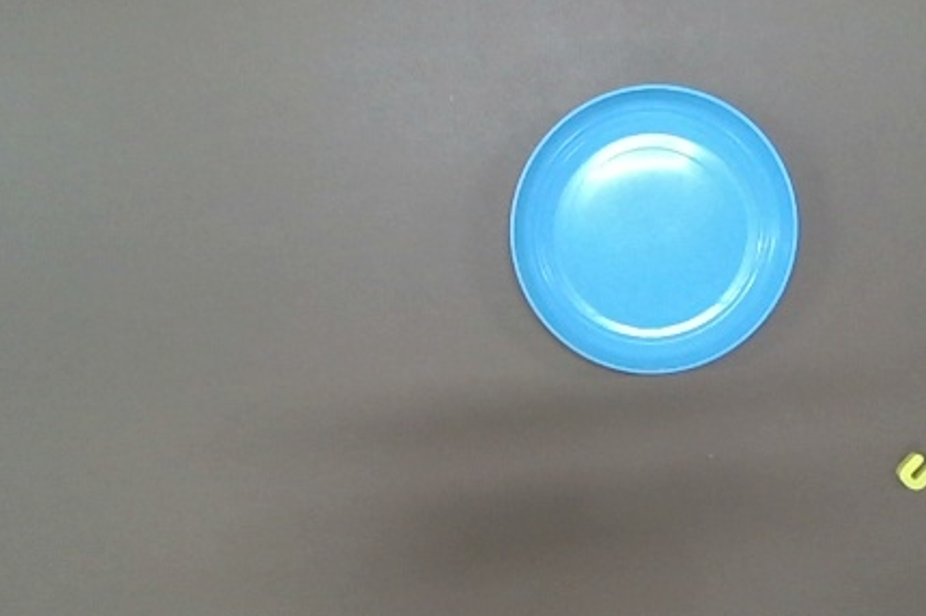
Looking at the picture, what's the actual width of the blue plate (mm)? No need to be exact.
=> 197 mm
